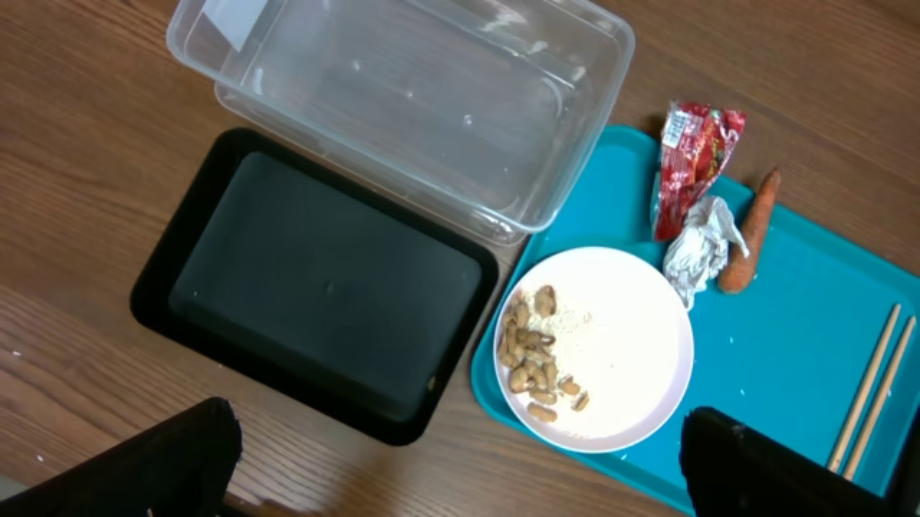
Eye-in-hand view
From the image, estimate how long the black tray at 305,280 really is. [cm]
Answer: 28.2
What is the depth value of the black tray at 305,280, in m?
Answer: 0.428
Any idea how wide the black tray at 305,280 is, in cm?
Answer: 19.8
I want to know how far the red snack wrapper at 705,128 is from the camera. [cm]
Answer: 42.3
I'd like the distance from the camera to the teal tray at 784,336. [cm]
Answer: 45.9
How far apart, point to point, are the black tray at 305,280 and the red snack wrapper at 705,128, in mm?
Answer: 391
